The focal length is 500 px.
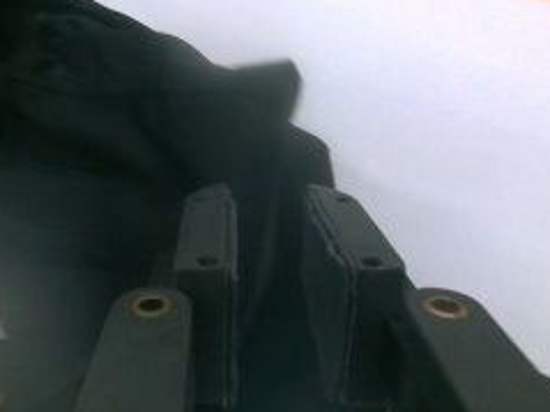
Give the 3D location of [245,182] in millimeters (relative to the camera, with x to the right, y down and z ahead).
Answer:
(-11, -8, 183)

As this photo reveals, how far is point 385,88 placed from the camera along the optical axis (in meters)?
0.272

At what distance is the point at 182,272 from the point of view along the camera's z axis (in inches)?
2.93

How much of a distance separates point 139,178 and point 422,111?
15.1 cm

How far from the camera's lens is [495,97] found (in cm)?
27.0

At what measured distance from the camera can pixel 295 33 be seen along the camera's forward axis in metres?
0.305

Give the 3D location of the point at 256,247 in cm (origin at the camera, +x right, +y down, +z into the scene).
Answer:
(-0.7, 1.4, 17.1)

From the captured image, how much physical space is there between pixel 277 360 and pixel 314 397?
0.62 inches

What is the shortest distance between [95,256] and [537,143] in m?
0.207

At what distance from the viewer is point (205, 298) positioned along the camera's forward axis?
7.5 cm

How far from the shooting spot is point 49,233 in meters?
0.171

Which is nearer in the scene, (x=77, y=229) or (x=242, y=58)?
(x=77, y=229)

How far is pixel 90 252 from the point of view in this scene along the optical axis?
0.166 m

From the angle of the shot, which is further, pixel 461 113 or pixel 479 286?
pixel 461 113

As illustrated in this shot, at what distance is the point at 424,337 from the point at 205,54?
0.830 ft

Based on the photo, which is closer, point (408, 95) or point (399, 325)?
point (399, 325)

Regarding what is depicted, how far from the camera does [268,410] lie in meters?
0.137

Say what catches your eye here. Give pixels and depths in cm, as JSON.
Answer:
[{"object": "cloth", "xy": [81, 150], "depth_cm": 18.8}]
